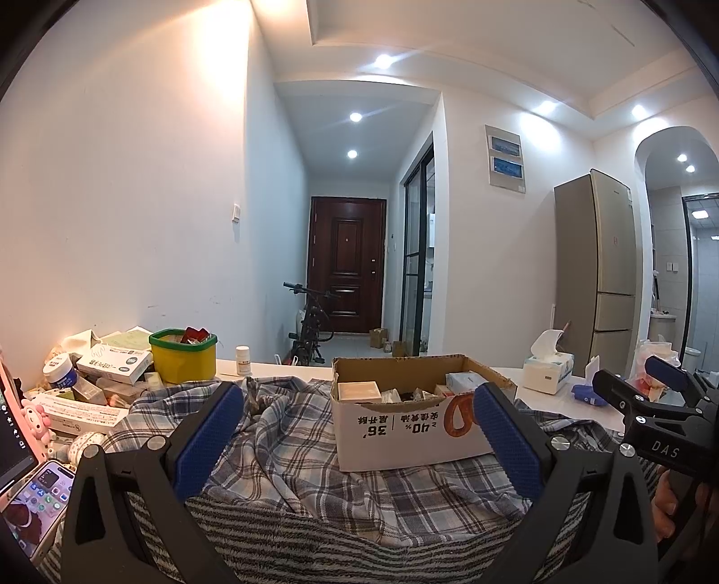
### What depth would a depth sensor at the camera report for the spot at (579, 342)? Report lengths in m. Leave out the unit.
1.43

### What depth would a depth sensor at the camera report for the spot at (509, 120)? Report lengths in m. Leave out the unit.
1.59

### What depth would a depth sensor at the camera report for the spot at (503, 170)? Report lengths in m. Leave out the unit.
1.62

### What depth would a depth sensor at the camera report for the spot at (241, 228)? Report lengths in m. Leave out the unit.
1.46

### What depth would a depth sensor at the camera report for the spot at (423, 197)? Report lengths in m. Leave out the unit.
2.62

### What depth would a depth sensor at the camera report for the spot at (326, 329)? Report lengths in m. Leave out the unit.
4.32

